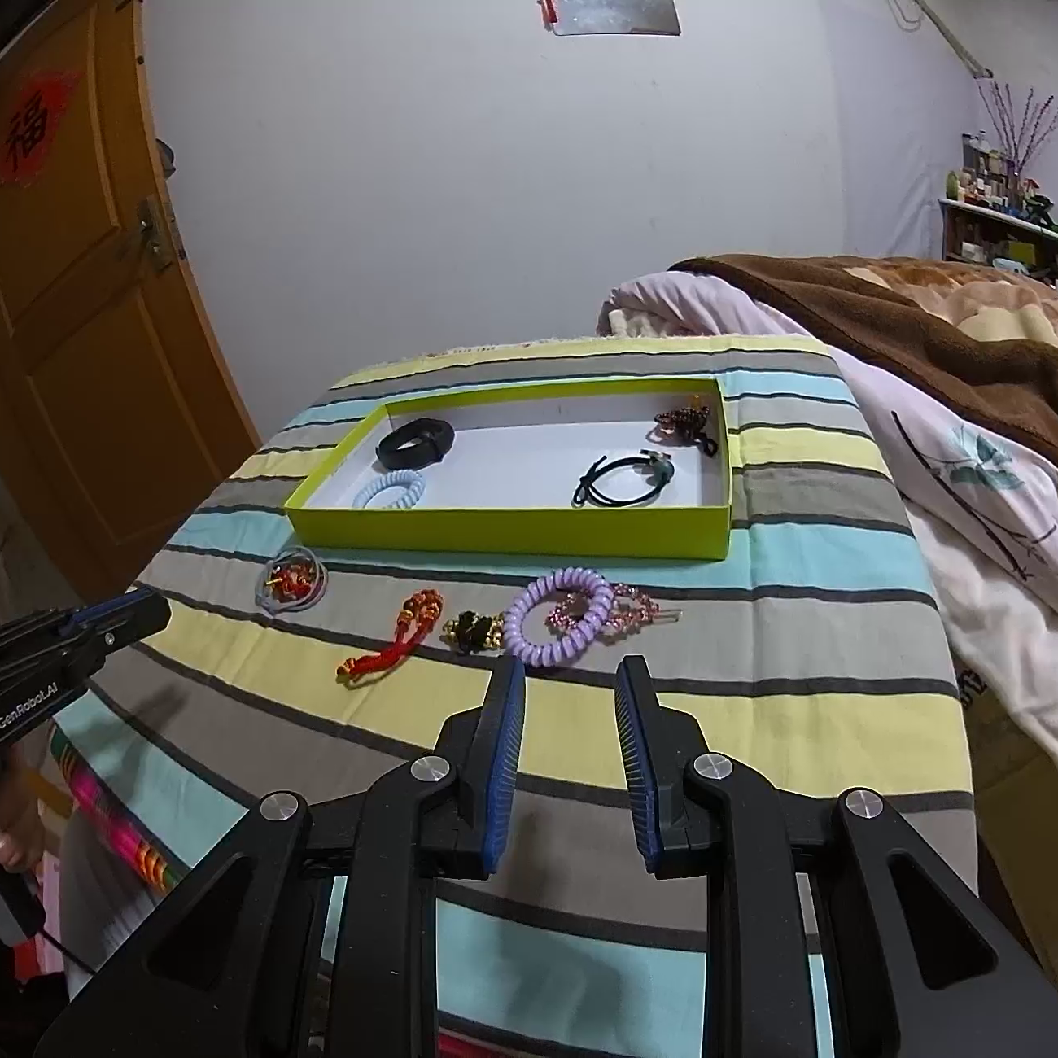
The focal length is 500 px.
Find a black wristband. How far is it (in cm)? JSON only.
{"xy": [435, 439], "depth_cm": 35.7}
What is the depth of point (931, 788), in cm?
13.5
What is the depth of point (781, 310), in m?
0.587
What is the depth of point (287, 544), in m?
0.329
